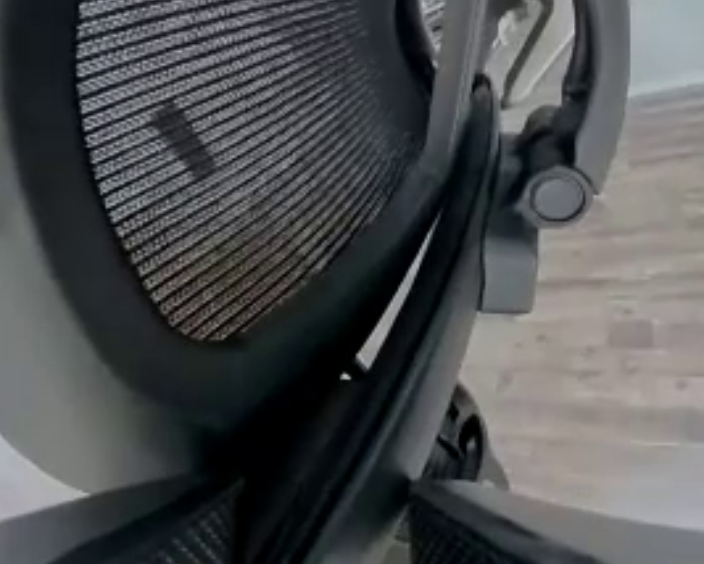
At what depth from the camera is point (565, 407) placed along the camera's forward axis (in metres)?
1.028

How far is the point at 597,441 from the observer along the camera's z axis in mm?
914

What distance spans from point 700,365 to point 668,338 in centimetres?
12.5

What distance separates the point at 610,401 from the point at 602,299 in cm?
39.2

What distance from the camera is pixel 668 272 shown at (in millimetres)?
1140

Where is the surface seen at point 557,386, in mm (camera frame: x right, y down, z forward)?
(610, 309, 1089)

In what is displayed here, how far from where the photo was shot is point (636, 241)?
1.305 m

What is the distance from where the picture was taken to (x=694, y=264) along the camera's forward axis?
3.612 ft

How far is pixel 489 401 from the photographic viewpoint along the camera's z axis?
3.862 ft

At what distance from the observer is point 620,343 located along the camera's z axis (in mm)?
1069

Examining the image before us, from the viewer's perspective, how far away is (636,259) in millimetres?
1251

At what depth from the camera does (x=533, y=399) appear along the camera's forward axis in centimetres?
110.0

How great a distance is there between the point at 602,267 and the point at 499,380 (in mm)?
580

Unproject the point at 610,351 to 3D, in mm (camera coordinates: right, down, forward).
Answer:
(775, 211, 1070)

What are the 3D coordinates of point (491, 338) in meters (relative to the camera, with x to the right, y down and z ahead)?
(0.492, 0.200, 1.352)

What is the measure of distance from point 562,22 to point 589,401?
106.9 cm
